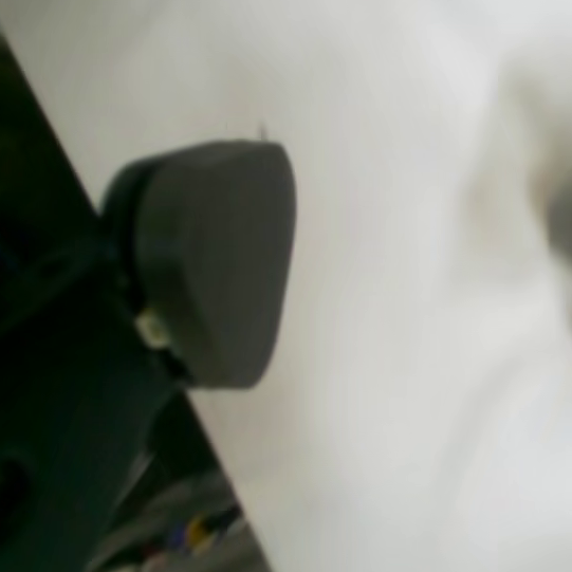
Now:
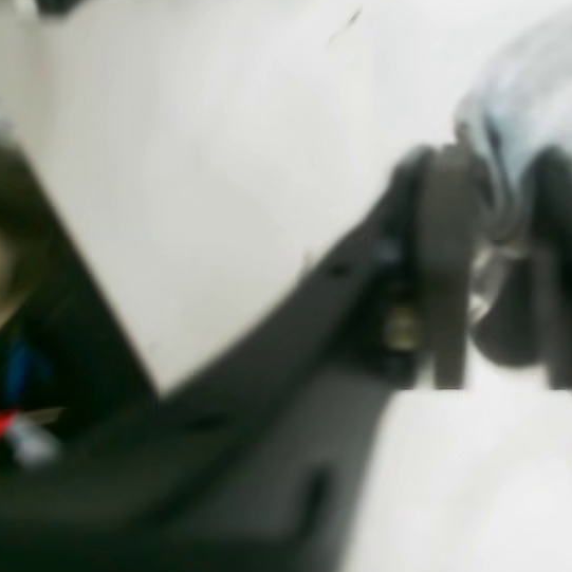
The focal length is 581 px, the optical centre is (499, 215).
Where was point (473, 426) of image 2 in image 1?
[397, 296]
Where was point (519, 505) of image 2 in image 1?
[431, 365]
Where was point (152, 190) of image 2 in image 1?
[113, 68]
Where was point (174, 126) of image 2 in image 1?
[138, 7]
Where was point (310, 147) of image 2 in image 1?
[268, 35]
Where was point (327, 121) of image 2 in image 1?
[286, 11]
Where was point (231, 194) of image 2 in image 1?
[189, 75]
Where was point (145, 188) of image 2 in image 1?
[106, 65]
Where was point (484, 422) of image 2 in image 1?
[407, 292]
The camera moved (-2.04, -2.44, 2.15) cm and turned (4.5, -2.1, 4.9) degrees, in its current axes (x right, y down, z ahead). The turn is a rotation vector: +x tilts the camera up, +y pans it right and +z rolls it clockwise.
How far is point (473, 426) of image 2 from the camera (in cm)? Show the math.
In image 1: (397, 296)
Lens distortion: small
Corrected for the turn = (397, 296) rotated by (-4.5, 2.1, -4.9) degrees = (427, 350)
Disparity in y = 350 - 426 = -76 px
Pixels from centre = 350 - 215 = 135 px
Depth = (focal length * move down - pixels from centre * move ahead) / disparity = (581 * (-2.44) - 135 * 2.15) / (-76) = (-1417.64 - 290.25) / (-76) = -1707.89 / (-76) = 22.5 cm
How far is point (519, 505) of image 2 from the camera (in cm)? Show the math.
In image 1: (431, 365)
Lens distortion: small
Corrected for the turn = (431, 365) rotated by (-4.5, 2.1, -4.9) degrees = (466, 419)
Disparity in y = 419 - 505 = -86 px
Pixels from centre = 419 - 215 = 204 px
Depth = (focal length * move down - pixels from centre * move ahead) / disparity = (581 * (-2.44) - 204 * 2.15) / (-86) = (-1417.64 - 438.6) / (-86) = -1856.24 / (-86) = 21.6 cm
